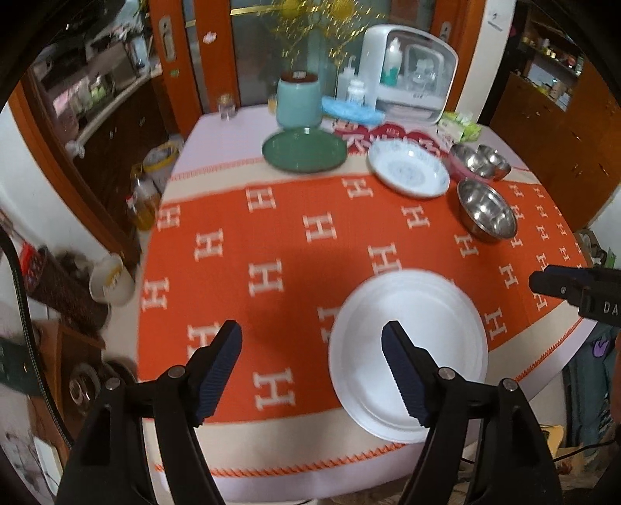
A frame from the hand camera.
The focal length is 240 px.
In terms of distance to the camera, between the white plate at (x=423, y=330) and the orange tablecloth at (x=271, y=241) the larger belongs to the orange tablecloth.
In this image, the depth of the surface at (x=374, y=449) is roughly 8.4 inches.
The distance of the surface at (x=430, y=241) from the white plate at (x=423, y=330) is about 6.2 inches.
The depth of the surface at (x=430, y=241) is 14.3 inches.
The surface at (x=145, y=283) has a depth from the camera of 12.2 inches.
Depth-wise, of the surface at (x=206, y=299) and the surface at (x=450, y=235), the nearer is the surface at (x=206, y=299).
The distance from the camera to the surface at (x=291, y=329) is 11.3 inches.
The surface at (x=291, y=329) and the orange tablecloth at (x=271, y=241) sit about 5.4 inches from each other.
